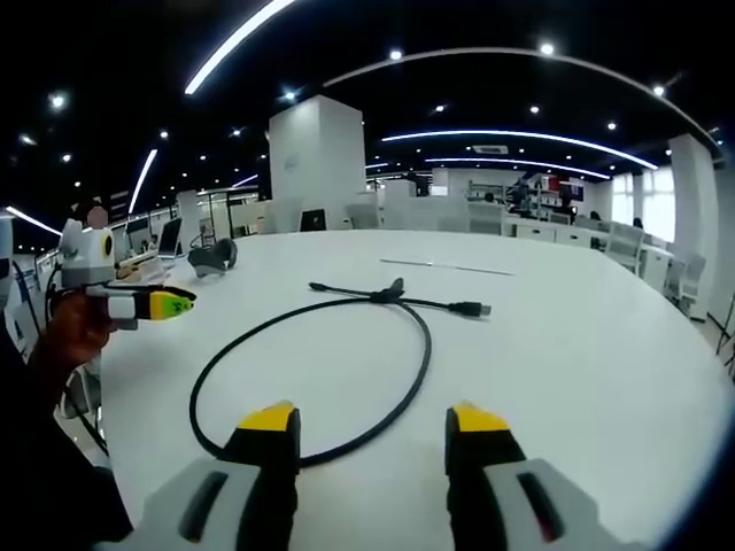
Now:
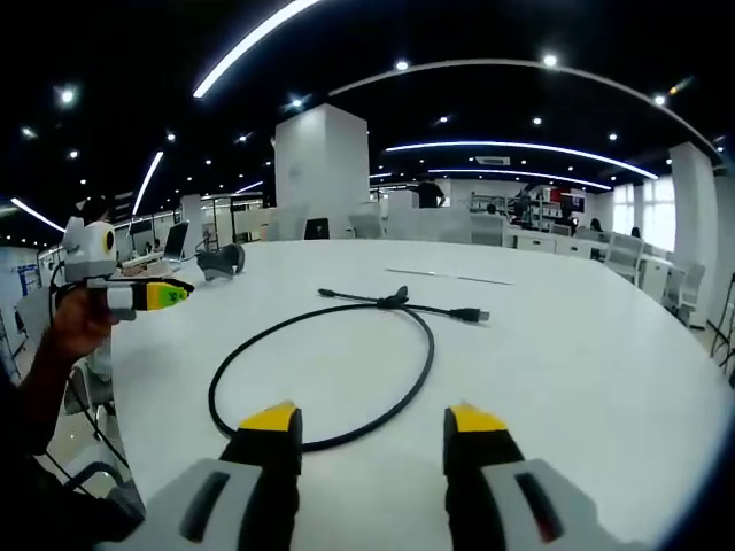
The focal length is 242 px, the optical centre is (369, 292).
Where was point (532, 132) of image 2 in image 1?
[529, 121]
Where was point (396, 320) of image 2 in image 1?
[391, 315]
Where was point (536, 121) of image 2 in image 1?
[534, 109]
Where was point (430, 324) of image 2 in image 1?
[426, 319]
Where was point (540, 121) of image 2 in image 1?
[537, 109]
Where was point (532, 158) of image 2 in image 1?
[529, 147]
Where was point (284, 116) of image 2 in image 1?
[277, 109]
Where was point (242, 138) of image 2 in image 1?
[236, 132]
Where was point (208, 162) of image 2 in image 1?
[203, 158]
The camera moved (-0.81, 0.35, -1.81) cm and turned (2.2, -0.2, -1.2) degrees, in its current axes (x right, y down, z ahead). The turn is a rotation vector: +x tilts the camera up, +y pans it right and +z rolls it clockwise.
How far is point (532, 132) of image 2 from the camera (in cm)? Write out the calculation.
In image 1: (529, 121)
Lens distortion: too large to triangulate
Depth ≈ 311.6 cm
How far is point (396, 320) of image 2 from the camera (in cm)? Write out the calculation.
In image 1: (391, 315)
Lens distortion: small
Corrected for the turn = (391, 315) rotated by (-2.2, 0.2, 1.2) degrees = (391, 325)
Shift in x = 391 - 396 = -5 px, too small to triangulate
Depth ≈ 31.2 cm
